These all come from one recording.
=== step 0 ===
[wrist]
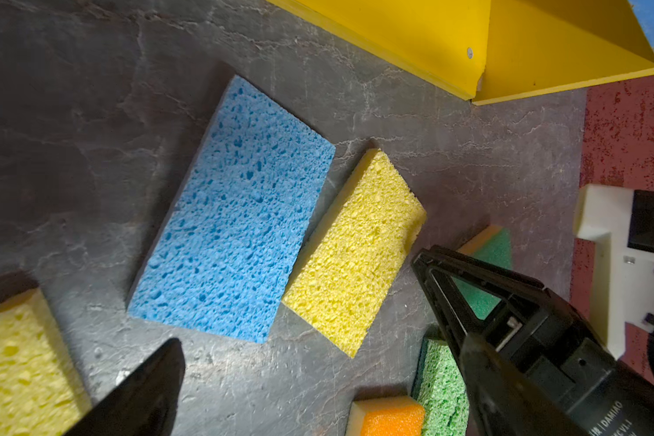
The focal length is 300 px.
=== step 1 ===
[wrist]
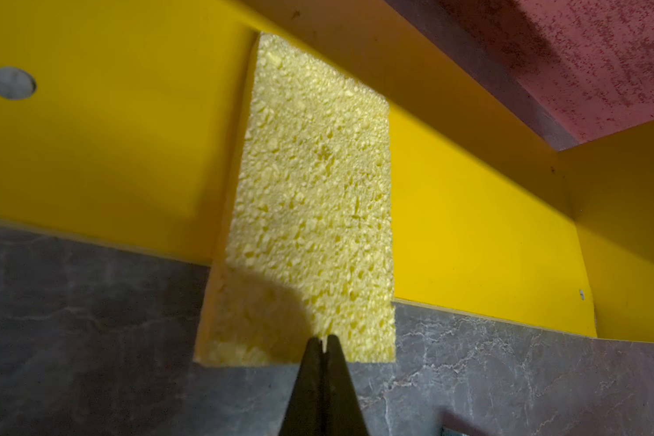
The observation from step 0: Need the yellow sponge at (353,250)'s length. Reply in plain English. Estimated 12.1 centimeters.
